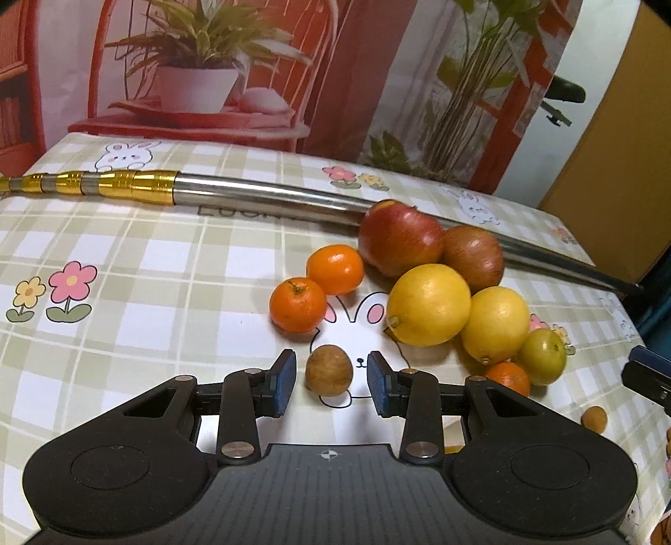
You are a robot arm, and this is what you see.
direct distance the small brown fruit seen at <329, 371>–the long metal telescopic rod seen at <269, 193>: 16.0 centimeters
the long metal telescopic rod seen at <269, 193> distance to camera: 25.1 centimeters
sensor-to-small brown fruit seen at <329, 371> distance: 16.0 centimeters
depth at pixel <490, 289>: 21.1 centimeters
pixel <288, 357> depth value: 13.3 centimeters
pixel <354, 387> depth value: 18.3 centimeters
